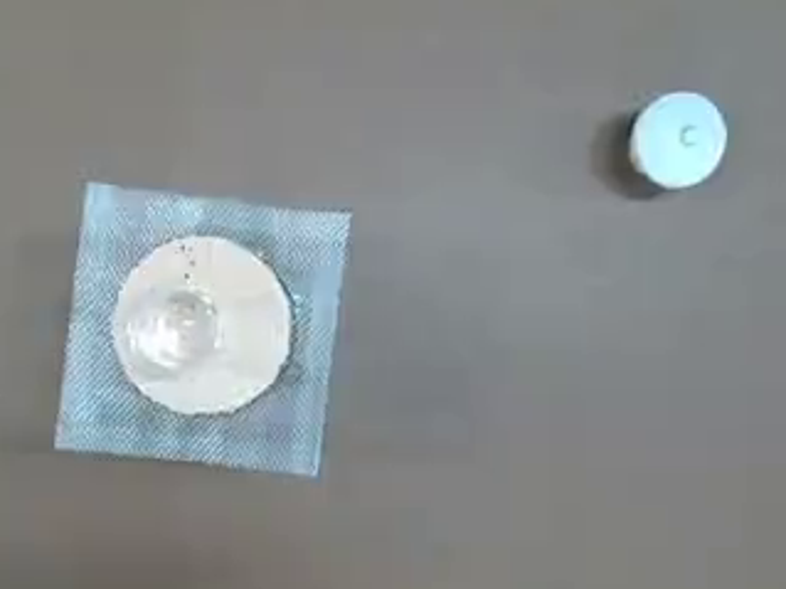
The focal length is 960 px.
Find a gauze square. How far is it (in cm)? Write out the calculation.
Pixel: (274, 434)
Opposite edges: (72, 316), (334, 347)
Apparent size = √((334 − 72)² + (347 − 316)²) = 264 px
True size ≈ 12.5 cm
Depth = focal length × true size / apparent size = 960 × 12.5 / 264 = 45.5 cm
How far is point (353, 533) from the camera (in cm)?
58.7
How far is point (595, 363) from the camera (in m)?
0.573
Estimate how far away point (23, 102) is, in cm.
56.4
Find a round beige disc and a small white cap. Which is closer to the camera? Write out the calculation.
Round beige disc: at (203, 319), depth ≈ 44.3 cm
Small white cap: at (678, 134), depth ≈ 53.0 cm
Comparison: 44.3 < 53.0
Closer: round beige disc
